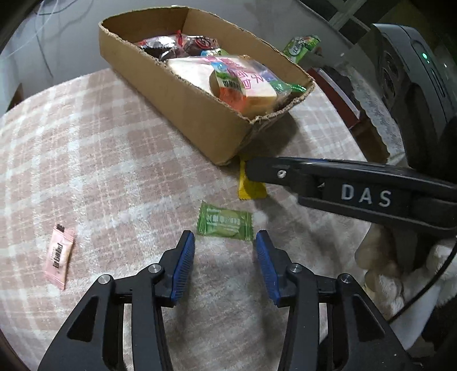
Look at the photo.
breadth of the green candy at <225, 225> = 23 mm
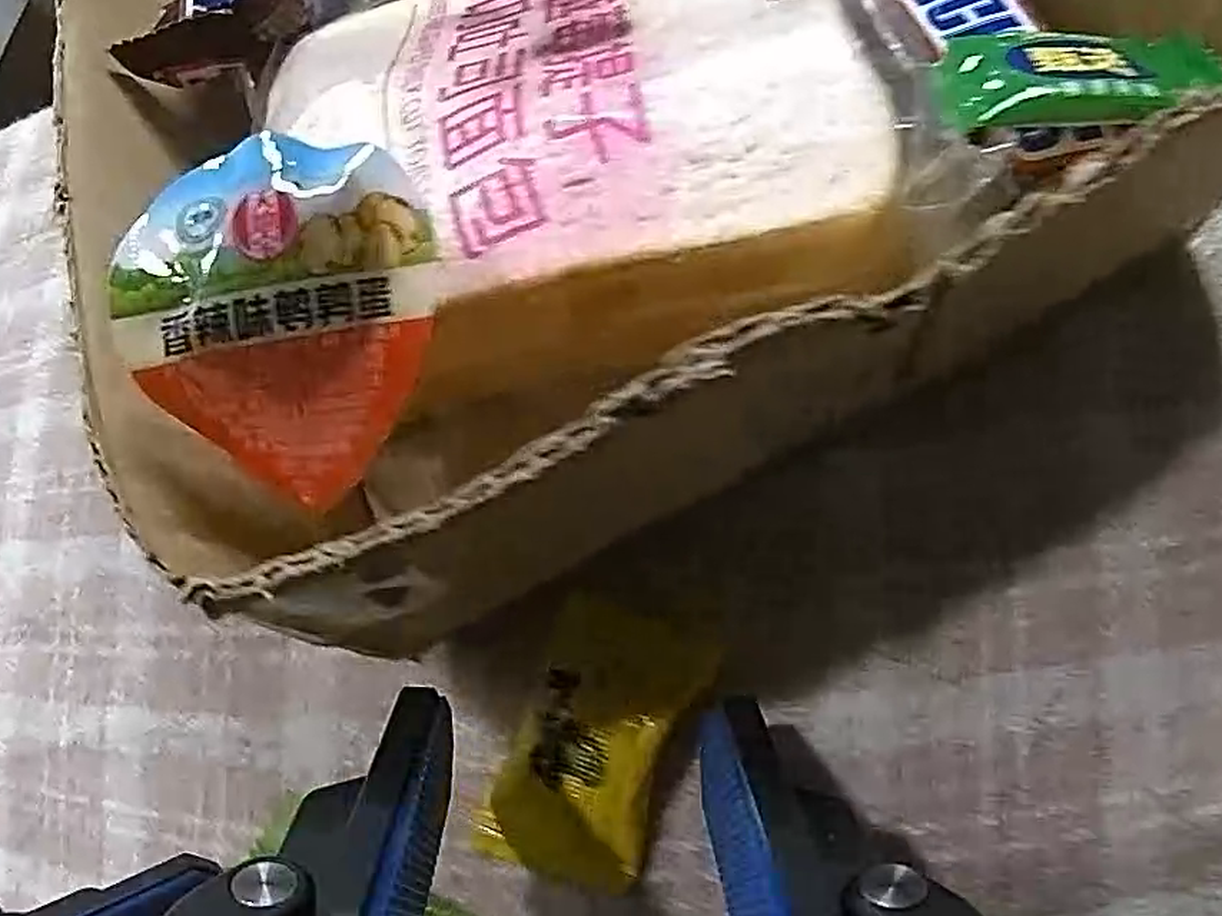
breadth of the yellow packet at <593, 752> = 22 mm
